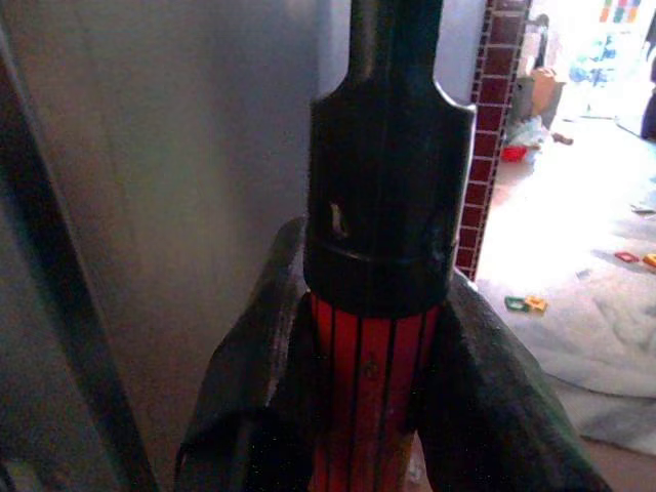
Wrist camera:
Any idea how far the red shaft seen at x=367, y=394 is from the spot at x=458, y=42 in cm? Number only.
79.3
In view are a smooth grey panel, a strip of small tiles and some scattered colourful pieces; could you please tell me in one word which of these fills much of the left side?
Panel
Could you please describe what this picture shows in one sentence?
A black object with a red, black-striped lower section is seen close up in front of a grey panel, with a bright room and small colourful pieces scattered on its floor to the right.
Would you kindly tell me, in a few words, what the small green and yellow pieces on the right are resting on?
On the pale floor
